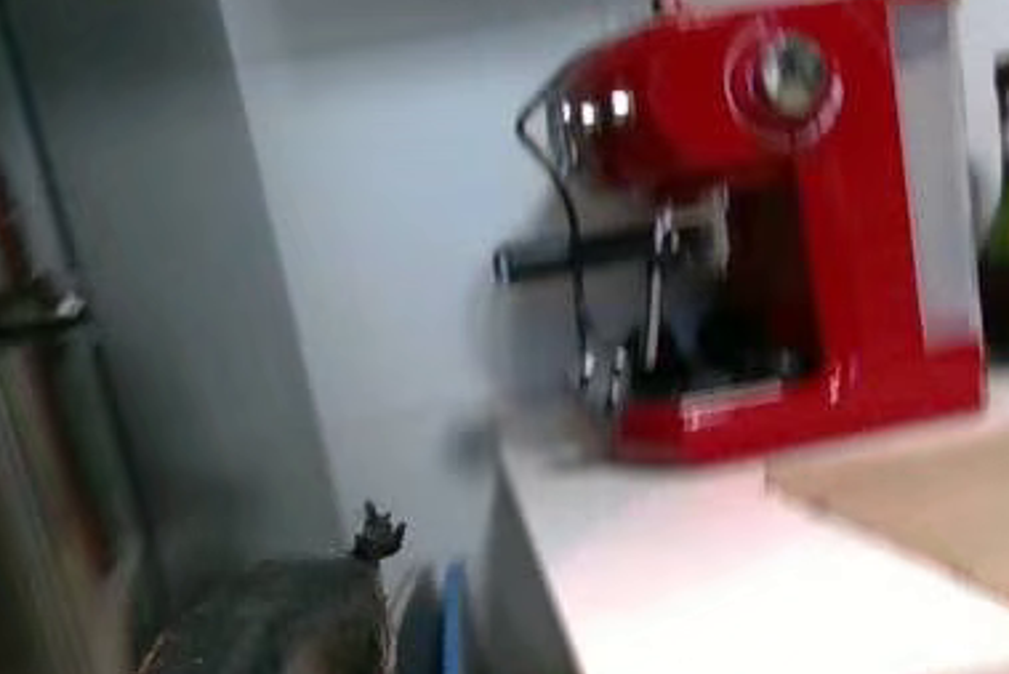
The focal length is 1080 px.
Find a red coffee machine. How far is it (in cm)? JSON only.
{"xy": [797, 129], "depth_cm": 64.1}
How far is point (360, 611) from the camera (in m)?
0.091
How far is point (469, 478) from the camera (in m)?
0.865
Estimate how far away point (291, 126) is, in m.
0.806
